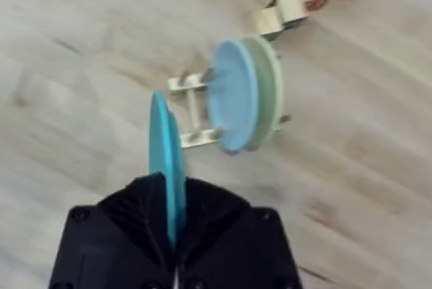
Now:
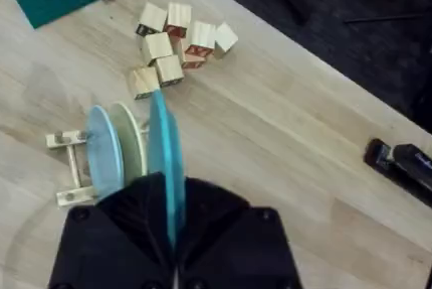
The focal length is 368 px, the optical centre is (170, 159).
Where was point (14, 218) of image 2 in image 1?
[140, 159]
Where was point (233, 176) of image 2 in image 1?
[356, 124]
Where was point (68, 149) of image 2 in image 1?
[189, 93]
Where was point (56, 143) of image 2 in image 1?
[178, 87]
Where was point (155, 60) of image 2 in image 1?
[276, 0]
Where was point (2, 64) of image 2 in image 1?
[127, 12]
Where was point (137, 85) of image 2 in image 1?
[258, 26]
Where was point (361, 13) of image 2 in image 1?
out of view
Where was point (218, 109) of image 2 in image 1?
[340, 53]
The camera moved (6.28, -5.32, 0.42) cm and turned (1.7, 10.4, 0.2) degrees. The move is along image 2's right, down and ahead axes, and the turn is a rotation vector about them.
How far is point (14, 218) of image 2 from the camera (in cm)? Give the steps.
Same point in image 1: (140, 159)
Lens distortion: small
Corrected for the turn = (140, 159) rotated by (-1.7, -10.4, -0.2) degrees = (71, 170)
Parallax in x = 71 - 14 = 57 px
Pixels from centre = 71 - 170 = -99 px
Depth = (focal length * move right - pixels from centre * move ahead) / parallax = (368 * 6.28 - (-99) * 0.42) / 57 = (2311.04 - (-41.58)) / 57 = 2352.62 / 57 = 41.3 cm
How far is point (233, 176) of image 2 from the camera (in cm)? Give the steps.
Same point in image 1: (356, 124)
Lens distortion: small
Corrected for the turn = (356, 124) rotated by (-1.7, -10.4, -0.2) degrees = (278, 137)
Parallax in x = 278 - 233 = 45 px
Pixels from centre = 278 - 170 = 108 px
Depth = (focal length * move right - pixels from centre * move ahead) / parallax = (368 * 6.28 - 108 * 0.42) / 45 = (2311.04 - 45.36) / 45 = 2265.68 / 45 = 50.3 cm
